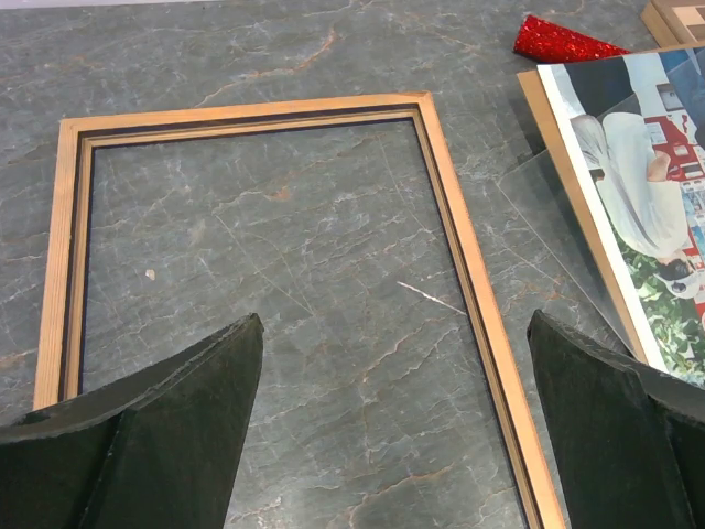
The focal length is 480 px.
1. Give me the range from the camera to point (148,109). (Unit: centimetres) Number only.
47.5
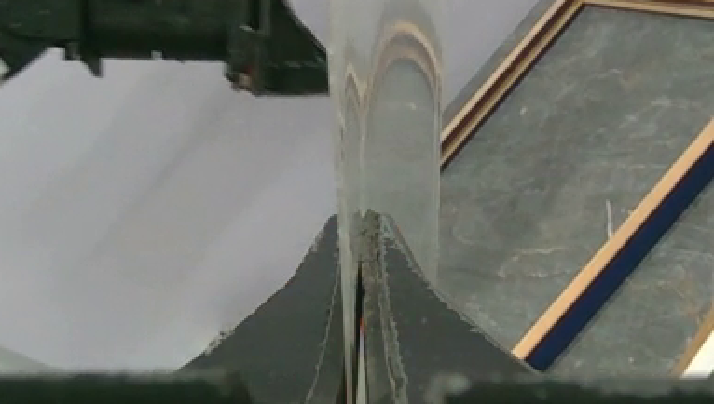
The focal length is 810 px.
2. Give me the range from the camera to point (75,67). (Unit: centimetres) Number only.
85.7
